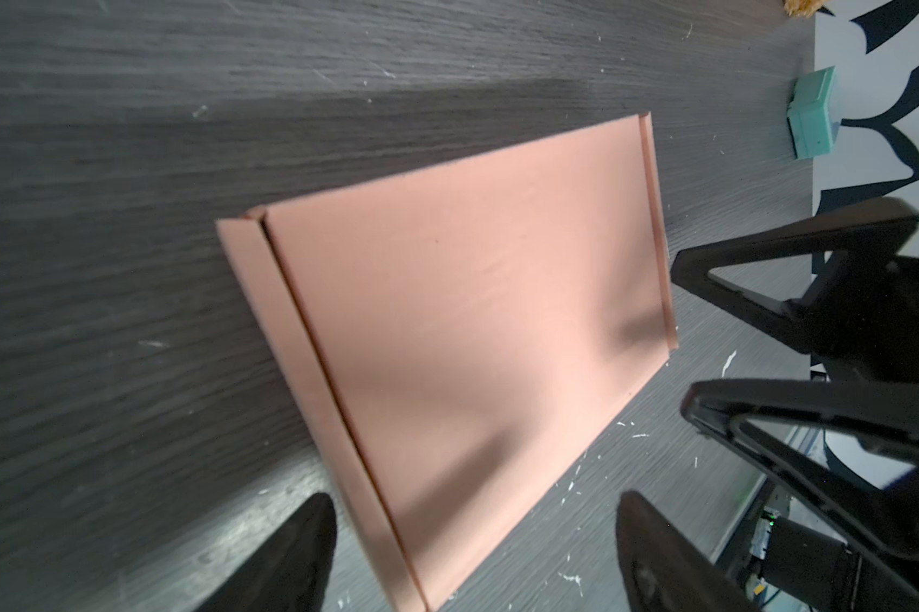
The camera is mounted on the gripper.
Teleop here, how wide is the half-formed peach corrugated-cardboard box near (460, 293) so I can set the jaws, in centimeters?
10.1 centimeters
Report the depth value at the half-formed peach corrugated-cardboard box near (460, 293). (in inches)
3.8 inches
